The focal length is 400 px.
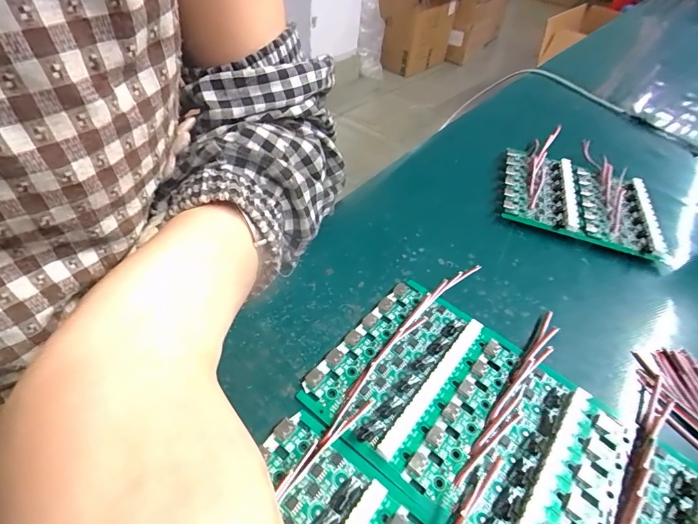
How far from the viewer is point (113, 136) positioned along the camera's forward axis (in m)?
0.158

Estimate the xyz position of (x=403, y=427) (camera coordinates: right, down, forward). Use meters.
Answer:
(0.026, 0.080, 0.193)

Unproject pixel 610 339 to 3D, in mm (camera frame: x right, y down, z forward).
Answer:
(161, 47, 246)

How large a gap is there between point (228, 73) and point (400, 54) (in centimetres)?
220.8

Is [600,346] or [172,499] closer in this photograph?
[172,499]

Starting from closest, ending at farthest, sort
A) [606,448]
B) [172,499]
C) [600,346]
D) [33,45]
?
1. [172,499]
2. [33,45]
3. [606,448]
4. [600,346]

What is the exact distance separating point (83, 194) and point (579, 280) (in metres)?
0.288

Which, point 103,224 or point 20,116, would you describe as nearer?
point 20,116

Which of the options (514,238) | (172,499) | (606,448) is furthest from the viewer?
(514,238)

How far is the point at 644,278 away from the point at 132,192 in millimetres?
336

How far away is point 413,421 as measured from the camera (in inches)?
7.73

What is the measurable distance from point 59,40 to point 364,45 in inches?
89.30

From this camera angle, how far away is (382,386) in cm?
20.8

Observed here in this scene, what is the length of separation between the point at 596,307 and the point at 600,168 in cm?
16.1

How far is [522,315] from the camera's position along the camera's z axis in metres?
0.252

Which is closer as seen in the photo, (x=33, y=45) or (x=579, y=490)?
(x=33, y=45)

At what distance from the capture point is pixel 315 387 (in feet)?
0.667

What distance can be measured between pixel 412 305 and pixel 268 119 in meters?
0.145

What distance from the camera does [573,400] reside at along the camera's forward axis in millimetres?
207

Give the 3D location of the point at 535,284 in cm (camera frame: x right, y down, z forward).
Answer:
(12.6, 1.5, 26.9)

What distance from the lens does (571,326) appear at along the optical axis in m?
0.252

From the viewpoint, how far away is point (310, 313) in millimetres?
237

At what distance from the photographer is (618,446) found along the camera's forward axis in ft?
0.645
